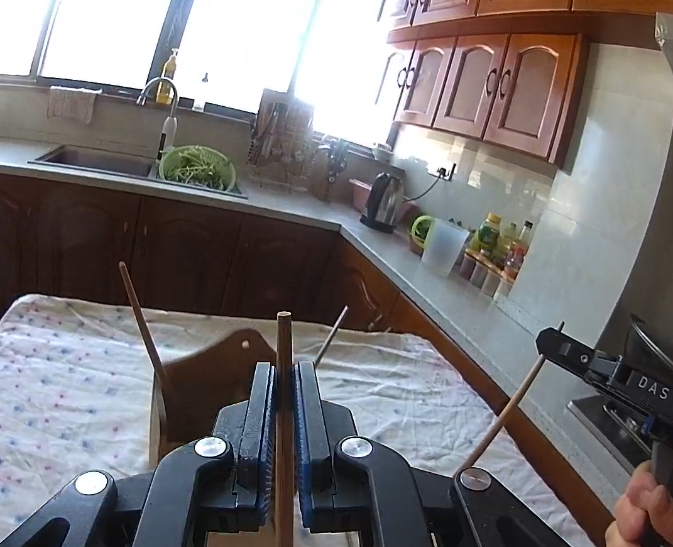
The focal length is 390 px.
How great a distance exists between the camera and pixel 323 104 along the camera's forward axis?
75.98 inches

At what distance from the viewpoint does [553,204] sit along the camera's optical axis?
98.5 cm

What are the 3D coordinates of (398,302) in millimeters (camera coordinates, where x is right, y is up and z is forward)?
(172, -80, 1062)

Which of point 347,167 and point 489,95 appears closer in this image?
point 489,95

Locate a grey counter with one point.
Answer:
(299,205)

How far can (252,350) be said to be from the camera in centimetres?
31.7

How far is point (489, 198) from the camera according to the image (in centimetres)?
148.2

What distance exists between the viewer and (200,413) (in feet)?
1.02

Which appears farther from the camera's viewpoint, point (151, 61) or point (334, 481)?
point (151, 61)

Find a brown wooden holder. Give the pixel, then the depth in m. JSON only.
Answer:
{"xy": [211, 365], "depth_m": 0.304}

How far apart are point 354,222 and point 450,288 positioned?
0.53 metres

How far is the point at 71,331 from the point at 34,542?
53.1cm

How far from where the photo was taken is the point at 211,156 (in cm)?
144.4

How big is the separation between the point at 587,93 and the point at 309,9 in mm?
1465

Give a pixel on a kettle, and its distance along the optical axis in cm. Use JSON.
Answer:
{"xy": [384, 202], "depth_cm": 151.6}

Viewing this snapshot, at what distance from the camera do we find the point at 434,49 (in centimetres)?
142.9

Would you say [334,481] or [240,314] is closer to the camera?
[334,481]

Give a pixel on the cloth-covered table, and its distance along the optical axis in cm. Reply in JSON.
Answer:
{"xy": [66, 397], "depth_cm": 35.6}

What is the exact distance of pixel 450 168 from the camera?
1727 mm

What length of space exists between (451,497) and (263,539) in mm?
329

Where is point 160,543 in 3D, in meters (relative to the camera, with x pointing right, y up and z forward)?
(-0.027, -0.044, 0.047)

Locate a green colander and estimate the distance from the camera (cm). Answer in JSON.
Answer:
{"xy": [198, 167], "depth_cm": 139.4}
